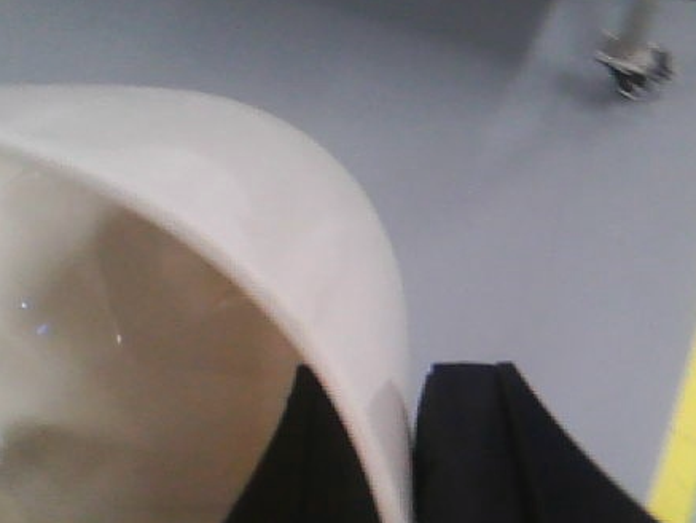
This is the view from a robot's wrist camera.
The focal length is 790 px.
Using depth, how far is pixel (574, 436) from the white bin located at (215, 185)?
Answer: Just about 101.3 cm.
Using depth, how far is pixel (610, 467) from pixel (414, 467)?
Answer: Just about 101.1 cm.
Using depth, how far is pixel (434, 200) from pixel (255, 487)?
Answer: Just about 117.7 cm.
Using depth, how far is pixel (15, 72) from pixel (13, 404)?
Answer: Just about 145.9 cm.
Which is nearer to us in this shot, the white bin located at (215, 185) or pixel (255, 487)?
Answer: That would be pixel (255, 487).
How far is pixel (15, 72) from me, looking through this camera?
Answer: Around 148.7 cm.
